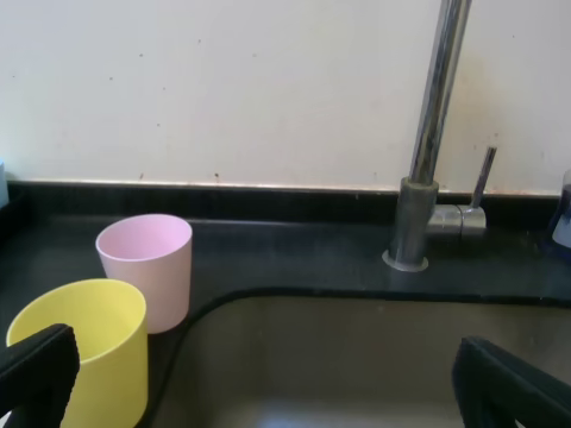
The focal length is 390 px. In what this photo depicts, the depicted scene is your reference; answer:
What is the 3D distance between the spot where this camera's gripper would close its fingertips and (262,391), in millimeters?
216

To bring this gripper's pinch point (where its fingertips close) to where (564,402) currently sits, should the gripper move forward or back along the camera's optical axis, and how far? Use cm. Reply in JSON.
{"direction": "back", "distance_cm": 3.5}

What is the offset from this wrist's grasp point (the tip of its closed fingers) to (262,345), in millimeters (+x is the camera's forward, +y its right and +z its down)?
(229, -16, 80)

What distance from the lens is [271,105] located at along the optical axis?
45.5 centimetres

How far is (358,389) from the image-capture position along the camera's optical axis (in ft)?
0.969

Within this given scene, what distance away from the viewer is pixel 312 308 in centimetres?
37.8

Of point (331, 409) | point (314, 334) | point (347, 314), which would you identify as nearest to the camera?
point (331, 409)

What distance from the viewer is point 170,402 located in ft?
0.912

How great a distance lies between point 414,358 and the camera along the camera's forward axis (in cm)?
33.3

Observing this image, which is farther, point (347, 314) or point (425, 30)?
point (425, 30)

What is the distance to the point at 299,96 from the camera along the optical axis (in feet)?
1.479

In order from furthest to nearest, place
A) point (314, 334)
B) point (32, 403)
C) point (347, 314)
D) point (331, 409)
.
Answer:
point (347, 314)
point (314, 334)
point (331, 409)
point (32, 403)

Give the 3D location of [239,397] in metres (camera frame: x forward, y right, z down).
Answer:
(0.285, -0.034, 0.136)

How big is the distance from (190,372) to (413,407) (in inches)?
6.66

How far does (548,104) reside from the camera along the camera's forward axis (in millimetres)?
459

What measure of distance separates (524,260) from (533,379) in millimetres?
434

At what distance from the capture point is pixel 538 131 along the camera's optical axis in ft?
1.551

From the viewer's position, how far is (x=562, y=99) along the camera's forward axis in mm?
457

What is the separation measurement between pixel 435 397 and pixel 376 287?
0.120 meters

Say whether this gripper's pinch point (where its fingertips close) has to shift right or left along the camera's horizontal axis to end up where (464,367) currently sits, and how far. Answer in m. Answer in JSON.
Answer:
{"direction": "right", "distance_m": 0.046}

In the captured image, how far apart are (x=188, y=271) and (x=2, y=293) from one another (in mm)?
202

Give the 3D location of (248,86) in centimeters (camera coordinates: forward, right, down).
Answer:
(44.6, -4.3, -14.7)

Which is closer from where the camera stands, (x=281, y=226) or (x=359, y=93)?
(x=359, y=93)

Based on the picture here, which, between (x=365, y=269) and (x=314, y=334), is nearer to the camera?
(x=314, y=334)

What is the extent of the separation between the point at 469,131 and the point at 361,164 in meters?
0.132

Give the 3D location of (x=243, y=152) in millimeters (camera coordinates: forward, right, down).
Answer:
(480, -53, -76)

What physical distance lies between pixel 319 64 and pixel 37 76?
0.329 m
